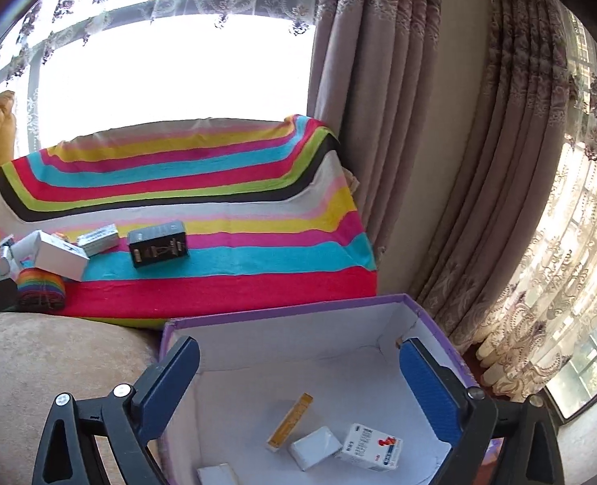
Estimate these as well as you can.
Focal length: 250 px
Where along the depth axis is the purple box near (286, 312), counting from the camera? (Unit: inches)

Depth: 10.3in.

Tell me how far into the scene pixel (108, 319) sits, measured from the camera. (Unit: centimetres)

Approximately 20.6cm.

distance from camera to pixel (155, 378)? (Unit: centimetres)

Its depth is about 6.7cm.

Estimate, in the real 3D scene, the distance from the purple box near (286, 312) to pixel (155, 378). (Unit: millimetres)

Straight line: 201mm.

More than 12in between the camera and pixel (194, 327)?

no

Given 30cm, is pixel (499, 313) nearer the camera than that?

no

